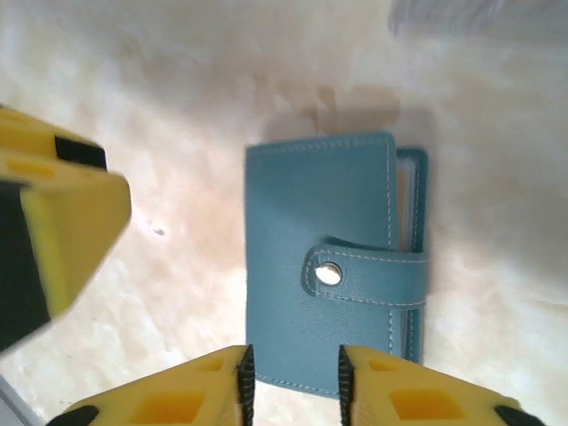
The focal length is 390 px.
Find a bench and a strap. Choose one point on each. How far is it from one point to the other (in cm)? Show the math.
Bench: pixel (175, 92), depth: about 21.7 cm
Strap: pixel (369, 277), depth: about 14.6 cm
Gap in the image plane: about 13.1 cm
Depth gap = 21.7 - 14.6 = 7.1 cm
Distance = sqrt(gap in the image plane^2 + depth gap^2) = sqrt(13.1^2 + 7.1^2) = 14.9 cm
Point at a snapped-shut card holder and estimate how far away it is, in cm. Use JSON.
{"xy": [324, 262], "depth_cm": 15.1}
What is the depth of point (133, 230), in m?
0.234
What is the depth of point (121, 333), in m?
0.242
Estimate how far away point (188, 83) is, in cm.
21.3
